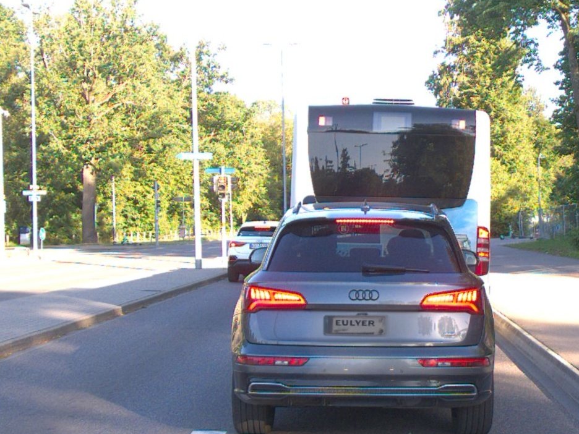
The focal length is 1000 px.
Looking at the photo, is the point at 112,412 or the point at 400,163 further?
the point at 400,163

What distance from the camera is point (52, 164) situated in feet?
263

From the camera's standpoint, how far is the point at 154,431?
7467 mm

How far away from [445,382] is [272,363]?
1137 millimetres

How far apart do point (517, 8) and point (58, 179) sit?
51.6 meters

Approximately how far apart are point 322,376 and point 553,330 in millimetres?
6663

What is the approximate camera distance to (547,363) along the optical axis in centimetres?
1040

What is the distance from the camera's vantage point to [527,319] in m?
13.6

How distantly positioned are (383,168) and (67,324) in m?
5.11

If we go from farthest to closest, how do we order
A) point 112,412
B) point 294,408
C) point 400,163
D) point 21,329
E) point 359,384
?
point 21,329
point 400,163
point 112,412
point 294,408
point 359,384

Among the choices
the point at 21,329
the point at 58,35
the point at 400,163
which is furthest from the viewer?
the point at 58,35

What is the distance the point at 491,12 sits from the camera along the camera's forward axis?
37999 millimetres

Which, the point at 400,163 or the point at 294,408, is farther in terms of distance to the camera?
the point at 400,163

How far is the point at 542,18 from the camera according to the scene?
39.5 metres

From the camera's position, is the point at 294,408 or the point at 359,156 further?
the point at 359,156

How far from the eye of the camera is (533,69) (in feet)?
143

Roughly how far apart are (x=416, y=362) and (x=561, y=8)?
34230 mm

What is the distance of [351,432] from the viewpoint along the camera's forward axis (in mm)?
6488

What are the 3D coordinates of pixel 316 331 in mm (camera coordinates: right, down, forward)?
(178, 717, 6552)

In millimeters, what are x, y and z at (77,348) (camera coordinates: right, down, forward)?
(-2549, 1524, 12459)

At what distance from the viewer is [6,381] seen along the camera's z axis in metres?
9.99

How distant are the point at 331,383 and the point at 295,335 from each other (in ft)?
1.24

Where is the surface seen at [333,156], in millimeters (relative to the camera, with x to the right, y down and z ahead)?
(541, -718, 12344)
